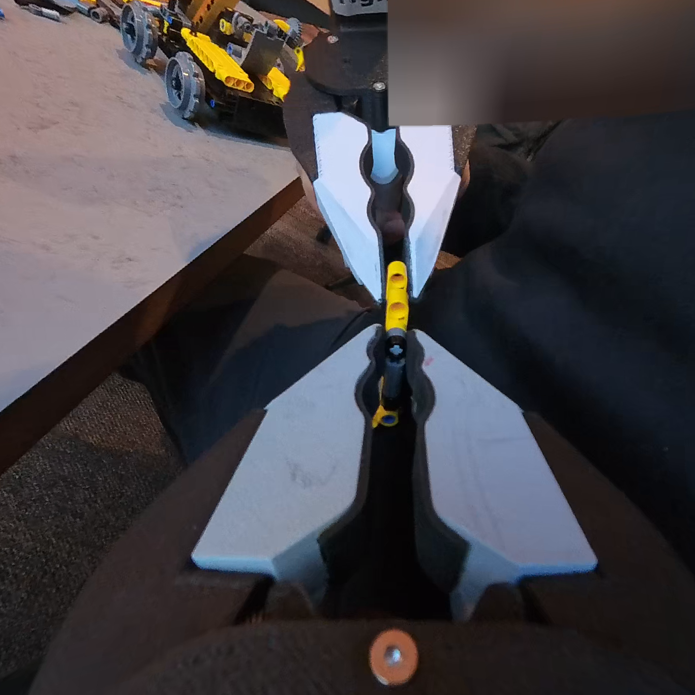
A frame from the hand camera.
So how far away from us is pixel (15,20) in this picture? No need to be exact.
Estimated at 33 cm.
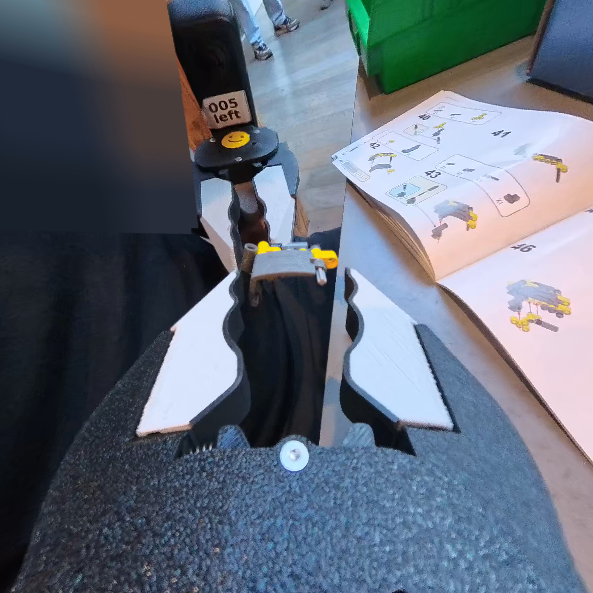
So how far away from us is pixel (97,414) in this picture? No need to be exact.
Estimated at 6 cm.
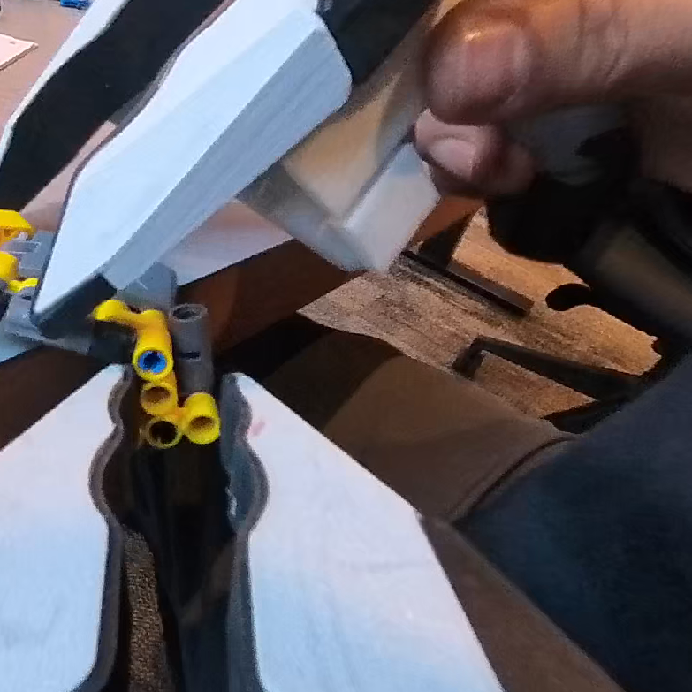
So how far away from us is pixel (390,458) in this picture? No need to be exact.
Estimated at 30 cm.
